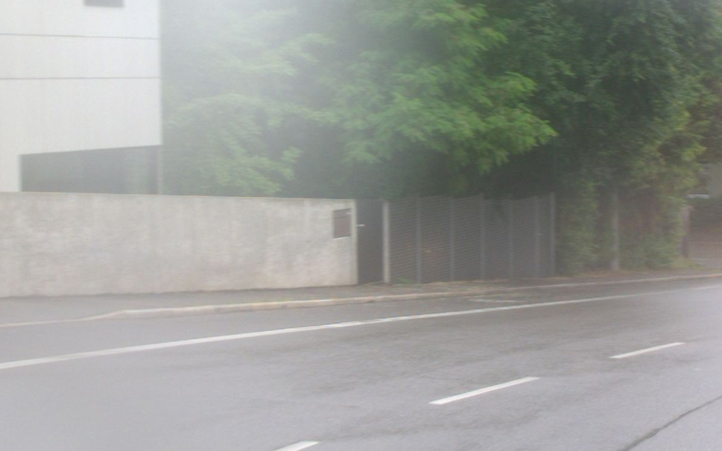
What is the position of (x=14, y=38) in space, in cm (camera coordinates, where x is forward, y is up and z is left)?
(2838, 256, 477)

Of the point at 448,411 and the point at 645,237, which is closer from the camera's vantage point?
the point at 448,411

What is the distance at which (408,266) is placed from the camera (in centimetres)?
3757

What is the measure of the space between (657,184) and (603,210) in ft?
8.03

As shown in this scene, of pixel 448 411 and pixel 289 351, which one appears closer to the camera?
pixel 448 411

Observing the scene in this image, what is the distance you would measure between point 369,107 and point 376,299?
635 centimetres

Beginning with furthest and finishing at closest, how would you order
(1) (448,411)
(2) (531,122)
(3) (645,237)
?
(3) (645,237)
(2) (531,122)
(1) (448,411)

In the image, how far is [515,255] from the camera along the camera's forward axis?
43.2 metres

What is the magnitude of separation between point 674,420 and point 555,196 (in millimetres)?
30140

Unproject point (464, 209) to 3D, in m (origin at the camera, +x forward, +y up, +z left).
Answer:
(40.41, 0.31, -2.03)

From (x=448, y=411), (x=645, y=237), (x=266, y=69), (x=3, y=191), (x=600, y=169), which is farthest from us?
(x=645, y=237)

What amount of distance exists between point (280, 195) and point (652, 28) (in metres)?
8.56

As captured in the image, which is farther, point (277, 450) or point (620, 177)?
point (620, 177)

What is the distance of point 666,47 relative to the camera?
39516 millimetres

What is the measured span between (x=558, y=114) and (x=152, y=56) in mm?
10245

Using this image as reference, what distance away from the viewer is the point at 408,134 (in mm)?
36757

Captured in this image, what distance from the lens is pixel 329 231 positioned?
1347 inches

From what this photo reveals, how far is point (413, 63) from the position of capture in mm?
37710

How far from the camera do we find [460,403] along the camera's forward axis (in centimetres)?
1676

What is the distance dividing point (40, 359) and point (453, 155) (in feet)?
71.9

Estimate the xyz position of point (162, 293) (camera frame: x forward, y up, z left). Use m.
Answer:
(28.94, -0.95, 2.78)

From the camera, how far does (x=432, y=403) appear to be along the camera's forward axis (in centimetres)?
1660

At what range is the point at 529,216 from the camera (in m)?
44.1
